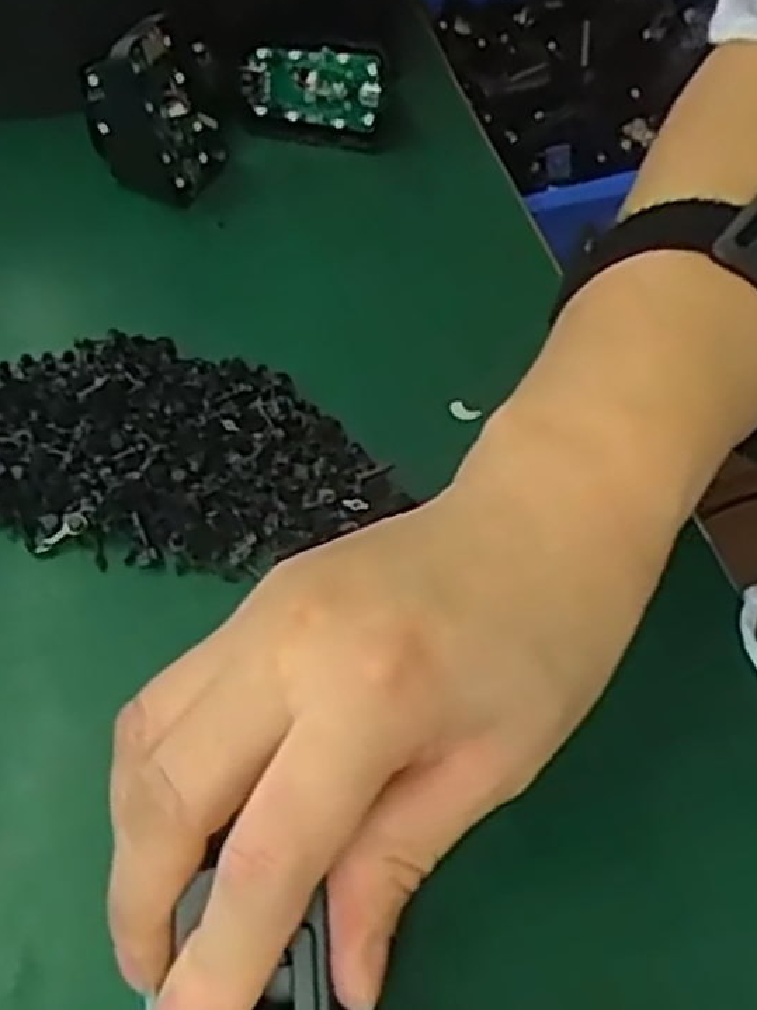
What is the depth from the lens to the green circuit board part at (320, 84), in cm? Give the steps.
Edges: (240, 77), (382, 95)
Real span across the line of sight ≈ 6.4 cm
Apparent span = √((382 - 240)² + (95 - 77)²) = 143 px
Focal length ≈ 1040 px
Distance = focal length · real span / apparent span = 1040 · 6.4 / 143 = 46.5 cm
